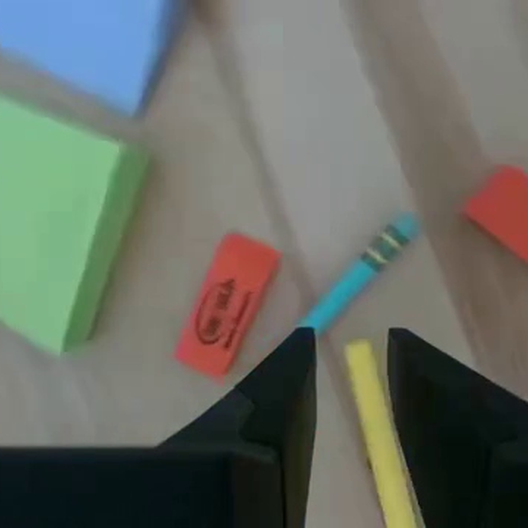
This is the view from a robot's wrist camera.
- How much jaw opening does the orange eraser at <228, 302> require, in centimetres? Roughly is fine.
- Roughly 2 cm
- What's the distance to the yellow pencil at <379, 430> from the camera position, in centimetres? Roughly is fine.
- Roughly 16 cm
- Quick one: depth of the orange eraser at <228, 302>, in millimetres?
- Roughly 163 mm
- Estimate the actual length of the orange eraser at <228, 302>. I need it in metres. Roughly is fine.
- Roughly 0.05 m
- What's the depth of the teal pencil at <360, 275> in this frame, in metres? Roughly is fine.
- Roughly 0.16 m
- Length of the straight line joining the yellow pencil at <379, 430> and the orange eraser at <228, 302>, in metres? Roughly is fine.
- Roughly 0.07 m
